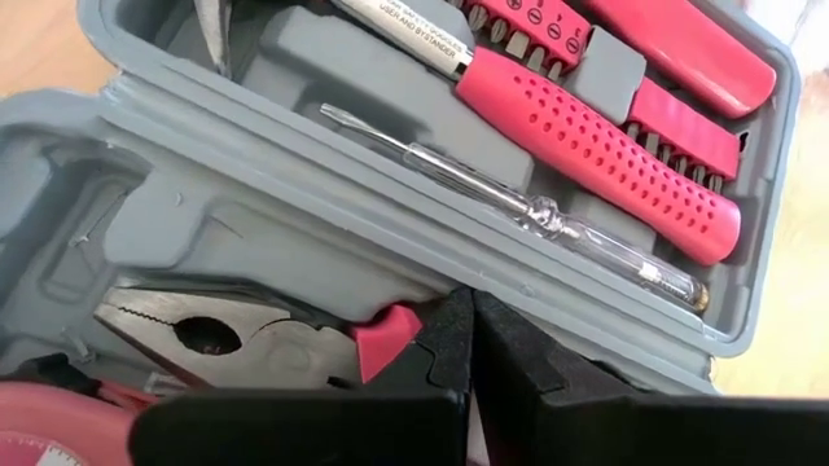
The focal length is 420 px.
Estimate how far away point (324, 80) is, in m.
0.112
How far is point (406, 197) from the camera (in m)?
0.106
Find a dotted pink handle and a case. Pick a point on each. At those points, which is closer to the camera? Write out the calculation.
Dotted pink handle: at (525, 105), depth ≈ 11.9 cm
Case: at (183, 174), depth ≈ 9.6 cm
Depths: 9.6 < 11.9
Closer to the camera: case
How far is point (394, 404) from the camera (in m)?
0.035
